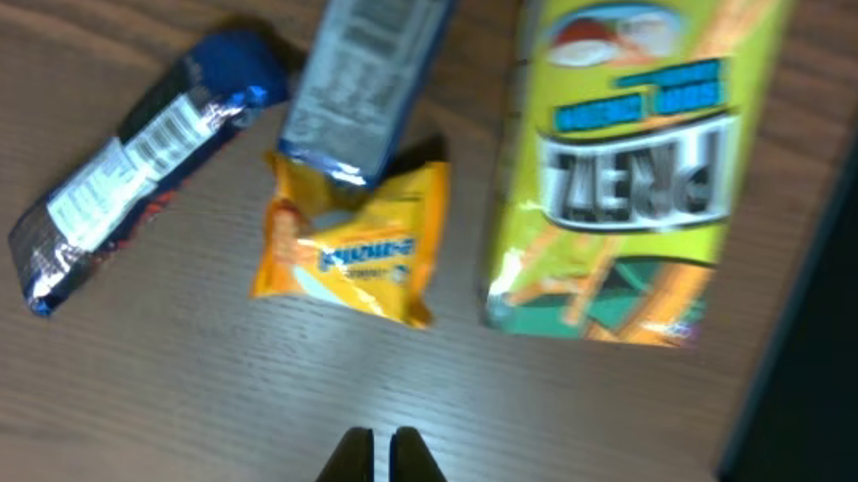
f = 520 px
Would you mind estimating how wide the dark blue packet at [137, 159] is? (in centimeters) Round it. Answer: 3 cm.
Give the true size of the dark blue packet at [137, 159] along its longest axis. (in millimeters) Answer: 138 mm.
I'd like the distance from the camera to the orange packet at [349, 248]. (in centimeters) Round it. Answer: 18 cm.
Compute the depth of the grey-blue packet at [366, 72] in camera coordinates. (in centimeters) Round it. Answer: 18 cm.
